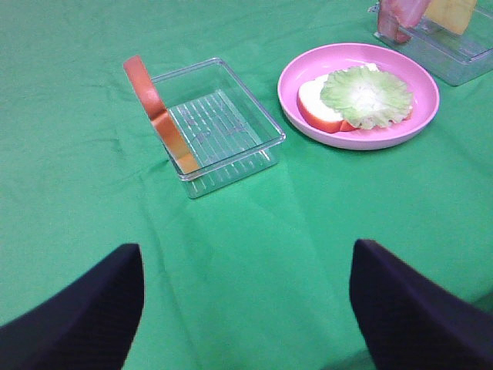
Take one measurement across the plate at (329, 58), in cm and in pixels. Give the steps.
True span ≈ 20.6 cm
Opposite edges: (279, 96), (438, 96)
Span in pixels = 438 - 279 = 159 px
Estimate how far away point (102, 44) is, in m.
0.685
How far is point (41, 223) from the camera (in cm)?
43.4
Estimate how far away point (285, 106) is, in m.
0.503
